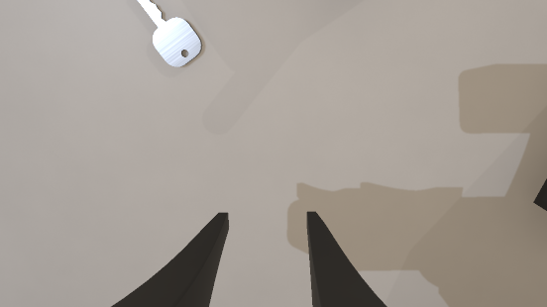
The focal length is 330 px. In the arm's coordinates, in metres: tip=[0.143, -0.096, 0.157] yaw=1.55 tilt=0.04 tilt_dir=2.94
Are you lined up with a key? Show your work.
Key: pixel (169, 33)
Spot straight below the gripper: (273, 167)
Offset right in the image ≈ -0.052 m
Offset up in the image ≈ 0.076 m
Image right, in the arm's axes = (cos(yaw), sin(yaw)) = (cos(1.55), sin(1.55)) = (0.021, 1.000)
Image up, in the arm's axes = (-sin(yaw), cos(yaw)) = (-1.000, 0.021)
Move = offset right × image right + offset up × image up = -0.052 × (0.021, 1.000) + 0.076 × (-1.000, 0.021) = (-0.077, -0.050) m
Goal = tip + move = (0.143, -0.096) + (-0.077, -0.050) = (0.066, -0.146) m
Length of the move = √((-0.077)² + (-0.050)²) = 0.092 m
Lined up (within 0.02 m)? 0.092 ≥ 0.02, so no
